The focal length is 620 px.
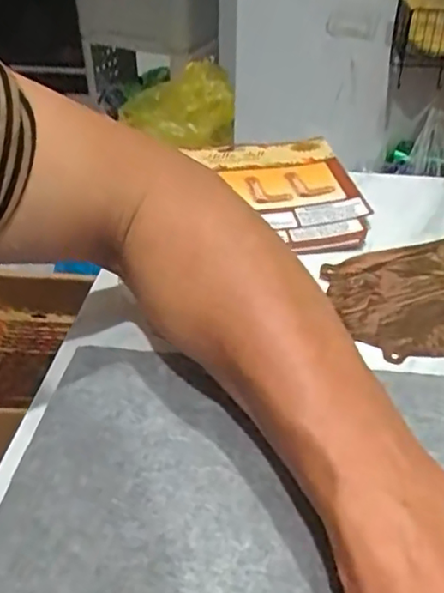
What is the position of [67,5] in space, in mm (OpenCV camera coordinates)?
(-514, -965, 2015)

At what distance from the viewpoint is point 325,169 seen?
0.573 meters

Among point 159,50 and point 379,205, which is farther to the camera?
point 159,50

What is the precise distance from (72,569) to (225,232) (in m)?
0.171

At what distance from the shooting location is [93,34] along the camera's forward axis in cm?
138.8

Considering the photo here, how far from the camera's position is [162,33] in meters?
1.202

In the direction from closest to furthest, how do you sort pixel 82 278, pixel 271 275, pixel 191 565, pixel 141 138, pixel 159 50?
1. pixel 191 565
2. pixel 271 275
3. pixel 141 138
4. pixel 82 278
5. pixel 159 50

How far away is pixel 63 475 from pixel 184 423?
67 mm

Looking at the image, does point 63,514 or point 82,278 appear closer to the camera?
point 63,514

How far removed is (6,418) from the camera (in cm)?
75.7

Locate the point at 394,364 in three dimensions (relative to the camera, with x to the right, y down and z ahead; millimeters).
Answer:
(107, 42, 383)

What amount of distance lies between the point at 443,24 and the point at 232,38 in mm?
438

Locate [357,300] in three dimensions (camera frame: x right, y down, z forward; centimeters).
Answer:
(9.5, 0.3, 42.9)

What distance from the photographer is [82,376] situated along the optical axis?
0.368m

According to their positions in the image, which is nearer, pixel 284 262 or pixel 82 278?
pixel 284 262

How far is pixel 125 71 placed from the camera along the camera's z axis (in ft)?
4.464

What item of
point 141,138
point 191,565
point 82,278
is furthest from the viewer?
point 82,278

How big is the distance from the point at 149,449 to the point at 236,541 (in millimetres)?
68

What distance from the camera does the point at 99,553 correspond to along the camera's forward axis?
0.278 meters

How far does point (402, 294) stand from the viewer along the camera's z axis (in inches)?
17.10

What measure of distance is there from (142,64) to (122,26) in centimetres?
9.1

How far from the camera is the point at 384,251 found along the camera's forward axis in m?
0.474

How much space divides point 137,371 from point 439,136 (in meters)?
0.809
